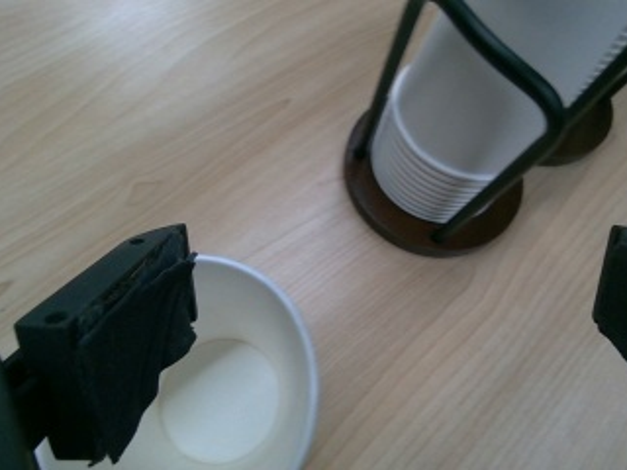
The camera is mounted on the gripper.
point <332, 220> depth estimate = 24.0cm
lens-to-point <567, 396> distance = 20.8cm
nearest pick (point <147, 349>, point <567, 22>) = point <147, 349>
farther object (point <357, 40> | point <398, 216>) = point <357, 40>
